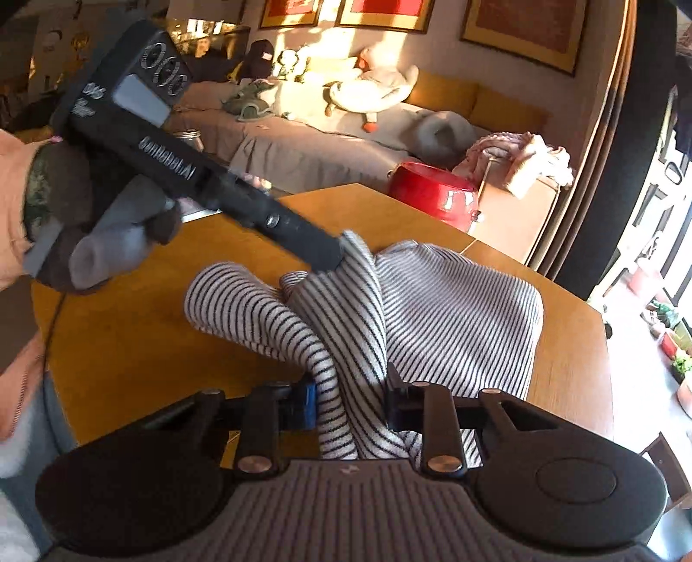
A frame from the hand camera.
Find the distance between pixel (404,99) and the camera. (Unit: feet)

5.3

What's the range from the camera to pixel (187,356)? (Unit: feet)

0.7

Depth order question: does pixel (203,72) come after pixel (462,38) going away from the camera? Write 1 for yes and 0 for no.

1

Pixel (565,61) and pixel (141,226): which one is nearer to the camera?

pixel (141,226)

